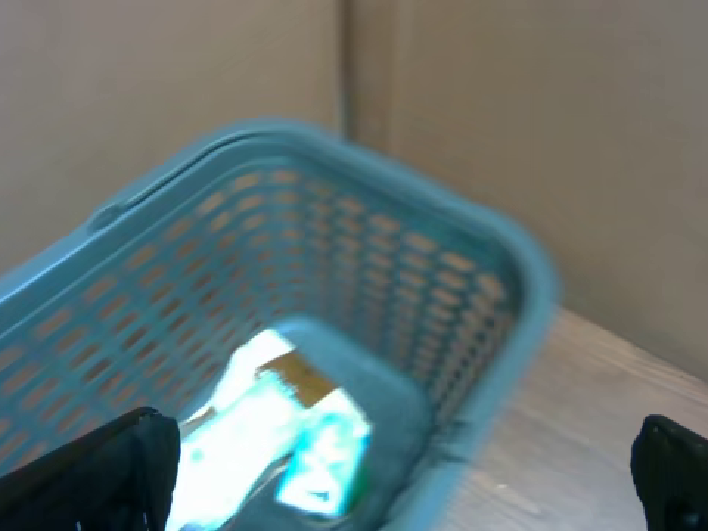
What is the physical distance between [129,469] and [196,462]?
1.246 feet

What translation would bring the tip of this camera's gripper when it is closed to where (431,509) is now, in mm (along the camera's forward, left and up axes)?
(139, -30, -87)

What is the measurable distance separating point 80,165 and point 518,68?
0.44 metres

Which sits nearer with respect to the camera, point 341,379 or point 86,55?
point 86,55

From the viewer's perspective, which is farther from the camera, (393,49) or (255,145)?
(393,49)

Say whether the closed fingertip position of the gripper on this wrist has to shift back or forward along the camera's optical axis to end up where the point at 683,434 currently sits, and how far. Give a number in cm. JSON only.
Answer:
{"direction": "back", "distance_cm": 1.8}

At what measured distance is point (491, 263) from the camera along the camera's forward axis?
1.144 ft

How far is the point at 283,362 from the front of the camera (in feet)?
1.73

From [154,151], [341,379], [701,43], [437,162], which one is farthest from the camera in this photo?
[437,162]

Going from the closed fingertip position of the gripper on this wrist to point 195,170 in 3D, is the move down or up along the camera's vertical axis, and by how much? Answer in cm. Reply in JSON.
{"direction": "up", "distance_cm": 10.6}

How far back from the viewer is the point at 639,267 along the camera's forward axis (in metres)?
0.55

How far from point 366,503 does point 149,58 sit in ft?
1.52

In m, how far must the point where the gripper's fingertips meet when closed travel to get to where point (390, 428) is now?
0.44

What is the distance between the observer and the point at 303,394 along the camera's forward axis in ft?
1.62

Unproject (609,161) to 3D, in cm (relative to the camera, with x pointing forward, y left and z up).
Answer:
(49.4, -27.8, 11.3)

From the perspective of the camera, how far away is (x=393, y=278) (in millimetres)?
445

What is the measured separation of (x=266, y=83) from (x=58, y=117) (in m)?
0.24

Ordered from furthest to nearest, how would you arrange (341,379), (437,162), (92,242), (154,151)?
(437,162)
(341,379)
(154,151)
(92,242)

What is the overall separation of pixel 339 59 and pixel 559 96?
326 millimetres

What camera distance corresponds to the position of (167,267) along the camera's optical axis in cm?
40.5

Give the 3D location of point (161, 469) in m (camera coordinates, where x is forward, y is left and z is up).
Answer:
(0.099, 0.038, -0.041)

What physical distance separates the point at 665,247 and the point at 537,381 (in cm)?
21.5

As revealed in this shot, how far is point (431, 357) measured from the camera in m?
0.48

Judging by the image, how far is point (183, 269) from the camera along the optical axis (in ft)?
1.38

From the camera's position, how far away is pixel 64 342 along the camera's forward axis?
1.182 ft

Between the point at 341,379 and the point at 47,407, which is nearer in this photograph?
the point at 47,407

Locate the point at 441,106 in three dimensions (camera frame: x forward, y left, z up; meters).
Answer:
(0.614, -0.115, 0.206)
